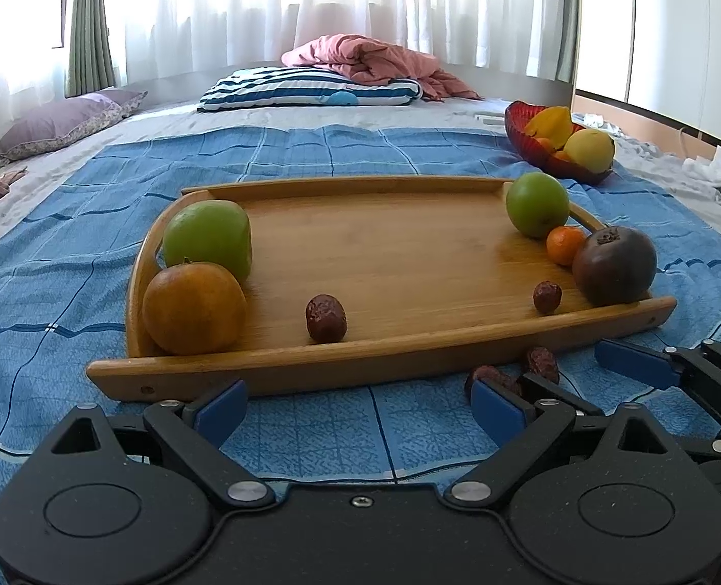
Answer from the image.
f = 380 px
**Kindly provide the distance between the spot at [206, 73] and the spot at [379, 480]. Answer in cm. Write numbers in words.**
one hundred seventy-seven centimetres

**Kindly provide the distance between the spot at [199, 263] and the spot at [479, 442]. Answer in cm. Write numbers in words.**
sixteen centimetres

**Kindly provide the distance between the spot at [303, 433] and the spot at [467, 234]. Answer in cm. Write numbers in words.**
twenty-three centimetres

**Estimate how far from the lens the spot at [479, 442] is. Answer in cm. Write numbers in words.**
sixteen centimetres

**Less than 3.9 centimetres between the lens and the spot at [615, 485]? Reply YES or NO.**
NO

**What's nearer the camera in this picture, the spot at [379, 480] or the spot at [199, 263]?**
the spot at [379, 480]

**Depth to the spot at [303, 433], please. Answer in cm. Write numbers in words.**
sixteen centimetres

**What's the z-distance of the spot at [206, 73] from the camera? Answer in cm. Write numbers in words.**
one hundred thirty-nine centimetres

